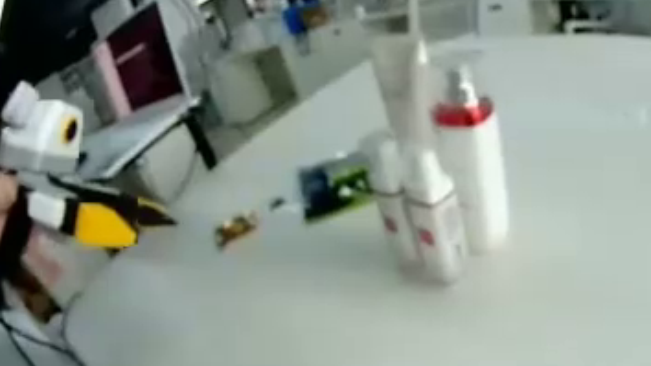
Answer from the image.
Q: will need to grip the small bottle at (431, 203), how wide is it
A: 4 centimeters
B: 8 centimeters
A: A
